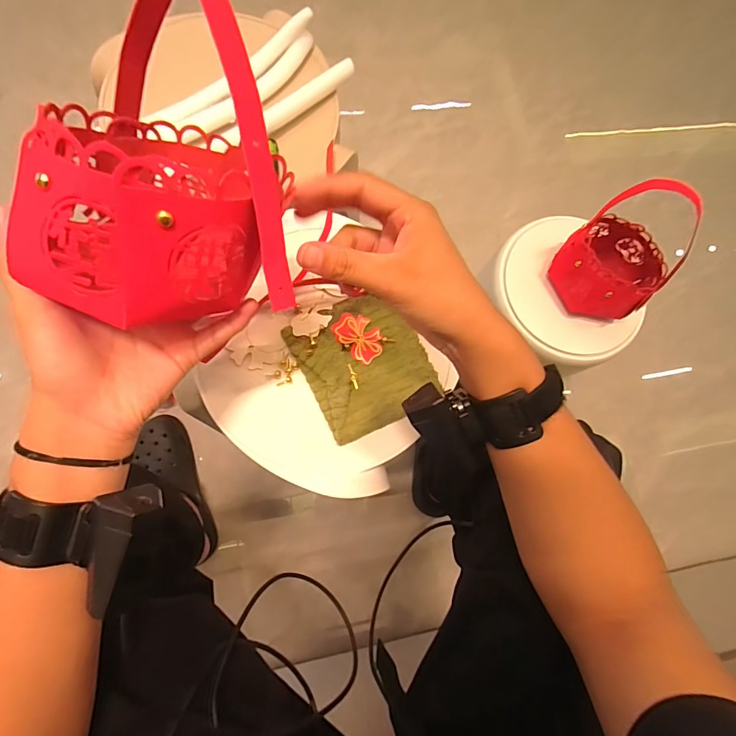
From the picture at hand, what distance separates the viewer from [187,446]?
0.774m

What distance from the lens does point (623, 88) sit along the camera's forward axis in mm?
1056

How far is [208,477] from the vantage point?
78.6 centimetres

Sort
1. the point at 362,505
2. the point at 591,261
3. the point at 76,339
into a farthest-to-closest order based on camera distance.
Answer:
the point at 362,505, the point at 591,261, the point at 76,339

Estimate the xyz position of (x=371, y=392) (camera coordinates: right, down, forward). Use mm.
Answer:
(4, 23, 399)

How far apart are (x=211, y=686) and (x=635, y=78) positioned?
1474 mm

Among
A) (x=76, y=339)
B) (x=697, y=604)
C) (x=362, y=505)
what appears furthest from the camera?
(x=697, y=604)

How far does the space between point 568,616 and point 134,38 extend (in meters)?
0.437

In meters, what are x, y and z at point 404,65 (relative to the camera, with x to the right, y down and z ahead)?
(0.091, -0.746, 1.034)

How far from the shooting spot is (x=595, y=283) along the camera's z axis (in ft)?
1.723

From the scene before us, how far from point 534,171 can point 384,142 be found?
364mm

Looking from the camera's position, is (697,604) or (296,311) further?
(697,604)

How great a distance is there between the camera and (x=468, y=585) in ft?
1.225

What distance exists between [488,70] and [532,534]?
44.94 inches

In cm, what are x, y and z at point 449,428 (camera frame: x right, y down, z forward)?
(5.7, 4.3, 29.6)

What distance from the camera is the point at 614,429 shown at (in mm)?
929

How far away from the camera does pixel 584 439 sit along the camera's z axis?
0.274 meters

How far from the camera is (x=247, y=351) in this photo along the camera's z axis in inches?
15.57

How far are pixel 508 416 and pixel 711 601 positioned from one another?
109.2cm

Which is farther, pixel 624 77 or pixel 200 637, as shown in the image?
pixel 624 77

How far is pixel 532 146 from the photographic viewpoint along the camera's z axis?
3.345 feet

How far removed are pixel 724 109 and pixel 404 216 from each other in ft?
4.476

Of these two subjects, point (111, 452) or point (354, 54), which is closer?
point (111, 452)
